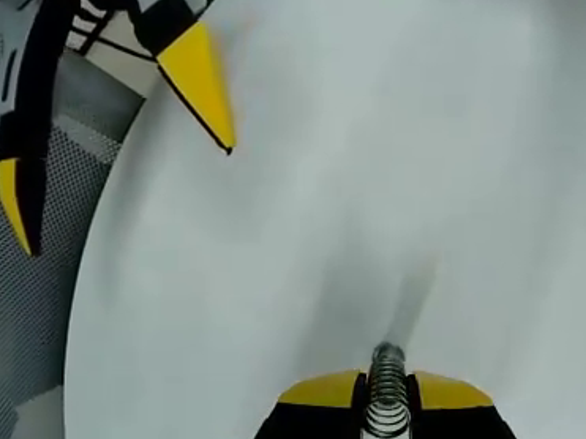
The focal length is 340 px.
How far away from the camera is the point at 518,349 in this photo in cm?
14.0

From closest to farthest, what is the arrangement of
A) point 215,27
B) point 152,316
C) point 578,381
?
point 578,381 → point 152,316 → point 215,27

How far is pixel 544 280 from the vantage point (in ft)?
0.471

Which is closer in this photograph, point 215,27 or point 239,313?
point 239,313

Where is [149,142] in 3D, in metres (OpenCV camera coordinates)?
(-0.110, -0.056, 0.231)

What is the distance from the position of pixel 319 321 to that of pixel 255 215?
7.0 cm

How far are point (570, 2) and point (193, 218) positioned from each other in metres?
0.351

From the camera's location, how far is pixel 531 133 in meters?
0.161

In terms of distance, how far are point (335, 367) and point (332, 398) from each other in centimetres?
8.4

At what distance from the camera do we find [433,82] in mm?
184

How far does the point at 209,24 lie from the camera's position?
245 mm

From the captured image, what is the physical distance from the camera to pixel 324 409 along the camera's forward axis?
8.0cm

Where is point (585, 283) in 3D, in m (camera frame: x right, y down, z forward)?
(0.164, 0.037, 0.135)

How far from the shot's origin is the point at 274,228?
19.0cm

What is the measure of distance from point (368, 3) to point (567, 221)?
207mm

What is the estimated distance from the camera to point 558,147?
0.154 metres

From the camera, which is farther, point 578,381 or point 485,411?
point 578,381

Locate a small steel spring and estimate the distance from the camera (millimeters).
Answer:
(386,400), 95 millimeters
